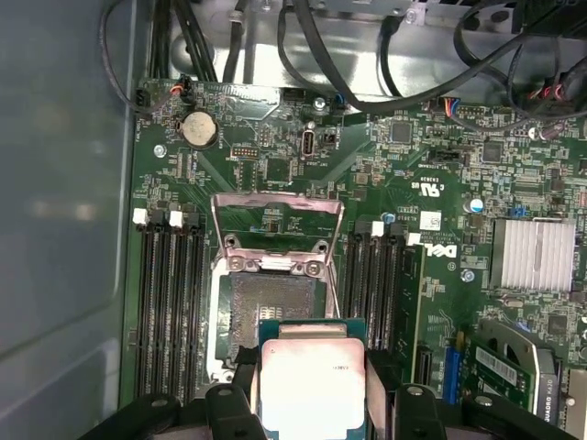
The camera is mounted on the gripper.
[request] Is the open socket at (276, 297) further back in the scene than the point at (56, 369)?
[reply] Yep.
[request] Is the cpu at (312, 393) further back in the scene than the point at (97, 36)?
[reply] Nope.
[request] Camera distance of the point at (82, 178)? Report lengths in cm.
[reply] Close to 17.2 centimeters.
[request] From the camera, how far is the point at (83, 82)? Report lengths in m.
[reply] 0.167 meters or so.
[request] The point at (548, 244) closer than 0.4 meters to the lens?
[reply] Yep.
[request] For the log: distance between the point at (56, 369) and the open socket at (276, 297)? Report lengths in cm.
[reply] About 11.6 centimeters apart.
